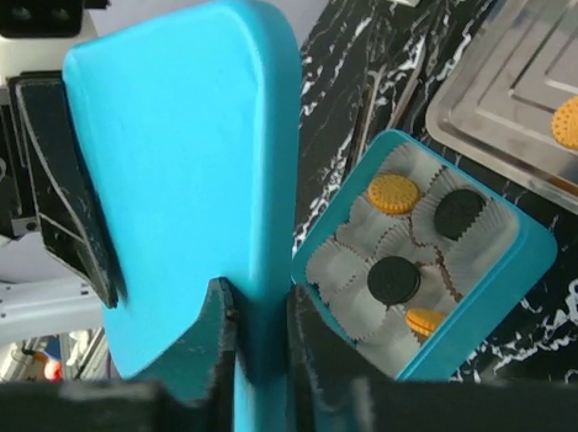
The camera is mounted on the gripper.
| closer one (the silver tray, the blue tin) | the blue tin |
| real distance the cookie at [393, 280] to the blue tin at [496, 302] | 0.09 metres |
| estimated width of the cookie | 0.04 metres |
